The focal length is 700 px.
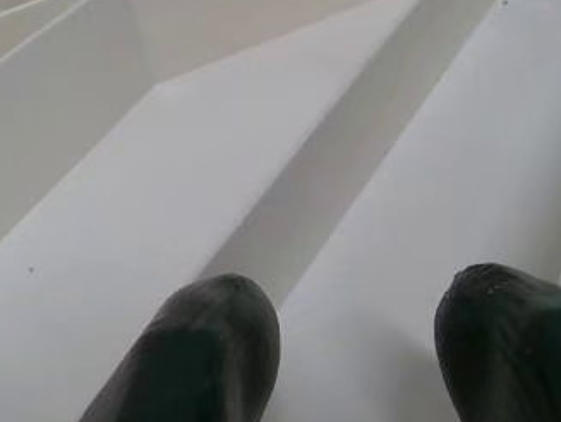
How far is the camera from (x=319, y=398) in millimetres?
126

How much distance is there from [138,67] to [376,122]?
2.63 inches

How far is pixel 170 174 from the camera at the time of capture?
17.1 centimetres

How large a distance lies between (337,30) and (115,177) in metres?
0.077

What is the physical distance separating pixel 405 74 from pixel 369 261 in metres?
0.051

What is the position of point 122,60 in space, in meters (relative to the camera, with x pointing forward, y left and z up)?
(0.184, 0.041, 0.039)

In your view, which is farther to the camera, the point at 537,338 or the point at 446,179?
the point at 446,179

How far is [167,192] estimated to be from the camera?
6.58 inches

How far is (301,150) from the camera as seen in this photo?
145 mm

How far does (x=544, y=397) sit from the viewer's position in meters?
0.065

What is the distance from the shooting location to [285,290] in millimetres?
145

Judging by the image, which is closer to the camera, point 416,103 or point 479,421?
point 479,421

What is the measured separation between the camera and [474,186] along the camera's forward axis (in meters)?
0.163

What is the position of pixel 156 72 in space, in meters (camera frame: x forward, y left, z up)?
(0.192, 0.033, 0.037)

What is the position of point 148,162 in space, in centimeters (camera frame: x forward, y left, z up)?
(17.5, 3.3, 1.2)

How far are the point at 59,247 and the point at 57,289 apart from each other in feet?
0.039

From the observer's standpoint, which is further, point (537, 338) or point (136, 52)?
point (136, 52)

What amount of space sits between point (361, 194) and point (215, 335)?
0.303ft

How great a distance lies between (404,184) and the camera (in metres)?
0.164

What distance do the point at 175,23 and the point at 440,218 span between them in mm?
89

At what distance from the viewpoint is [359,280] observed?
0.479 feet
